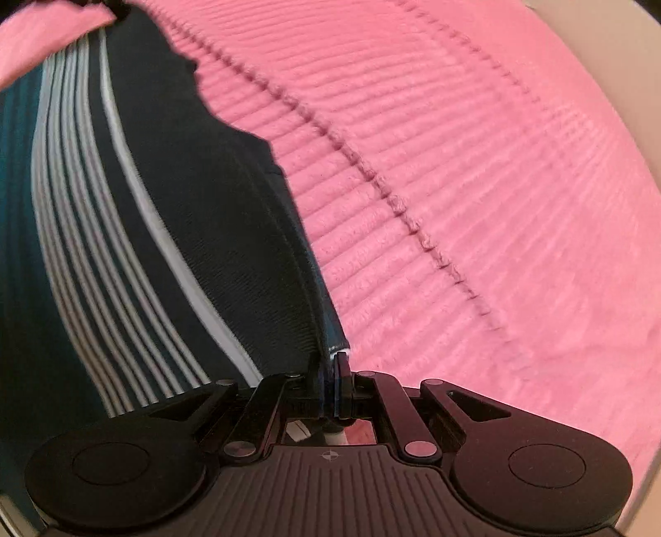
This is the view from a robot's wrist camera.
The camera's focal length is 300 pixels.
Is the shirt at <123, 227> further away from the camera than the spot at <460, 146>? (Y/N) N
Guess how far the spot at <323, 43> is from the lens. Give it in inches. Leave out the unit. 8.6
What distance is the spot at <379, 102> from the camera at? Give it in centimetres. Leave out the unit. 21.5
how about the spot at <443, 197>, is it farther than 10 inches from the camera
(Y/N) N
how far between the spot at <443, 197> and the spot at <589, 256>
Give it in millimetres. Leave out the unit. 197
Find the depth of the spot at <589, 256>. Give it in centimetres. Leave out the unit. 23.5
